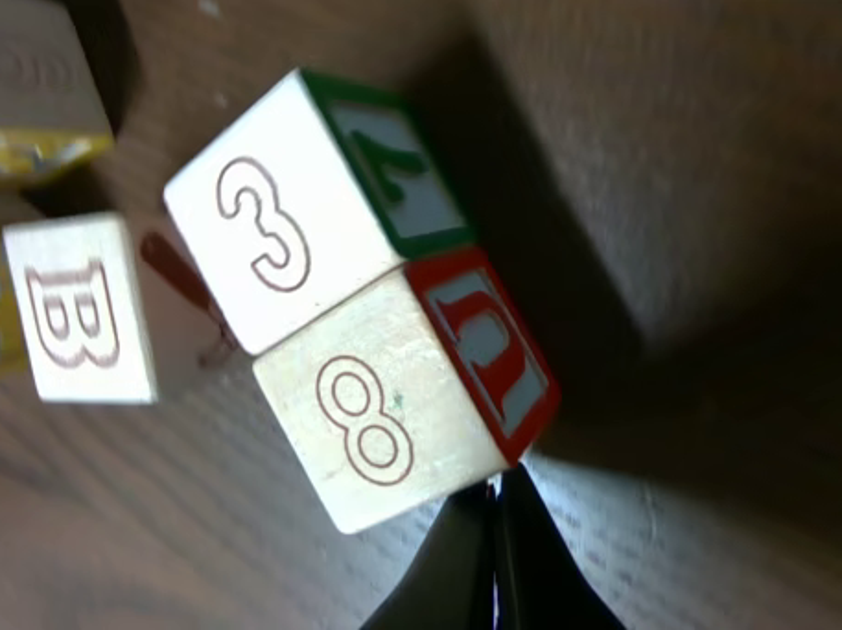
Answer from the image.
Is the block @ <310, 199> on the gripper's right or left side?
Left.

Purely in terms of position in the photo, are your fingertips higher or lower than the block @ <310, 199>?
Lower.

